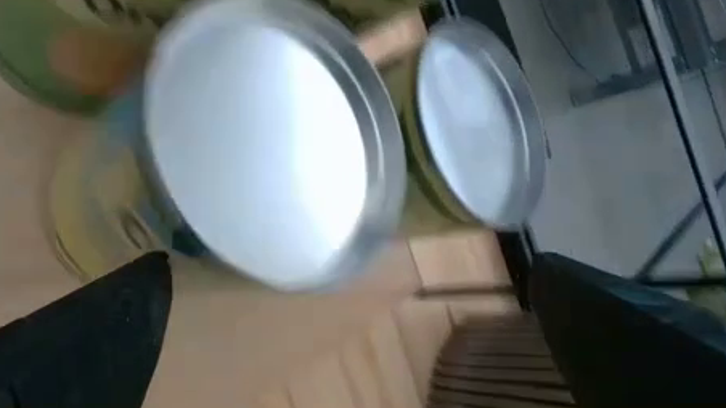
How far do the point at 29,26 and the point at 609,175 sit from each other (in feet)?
9.81

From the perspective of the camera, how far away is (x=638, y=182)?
3.04 metres

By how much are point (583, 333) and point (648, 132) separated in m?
3.57

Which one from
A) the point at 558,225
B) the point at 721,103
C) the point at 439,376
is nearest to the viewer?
the point at 439,376

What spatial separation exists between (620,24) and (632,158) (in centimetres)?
72.4

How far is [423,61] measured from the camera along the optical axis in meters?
0.15

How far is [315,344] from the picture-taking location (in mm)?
228

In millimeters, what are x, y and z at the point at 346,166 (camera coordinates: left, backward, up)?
(4, -125, 9)

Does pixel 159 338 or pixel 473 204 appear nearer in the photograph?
pixel 159 338

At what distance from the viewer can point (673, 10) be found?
7.757 feet

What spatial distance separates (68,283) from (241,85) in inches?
4.12

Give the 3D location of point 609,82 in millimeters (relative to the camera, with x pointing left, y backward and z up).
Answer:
(-1270, -2808, 633)

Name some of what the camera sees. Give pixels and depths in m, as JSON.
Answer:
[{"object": "can tops", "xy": [269, 134], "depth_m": 0.109}]

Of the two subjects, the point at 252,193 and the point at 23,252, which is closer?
the point at 252,193

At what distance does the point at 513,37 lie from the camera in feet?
7.63

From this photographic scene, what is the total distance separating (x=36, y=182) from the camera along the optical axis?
16.1 cm

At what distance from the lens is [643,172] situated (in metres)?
3.11

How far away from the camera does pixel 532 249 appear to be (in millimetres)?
423
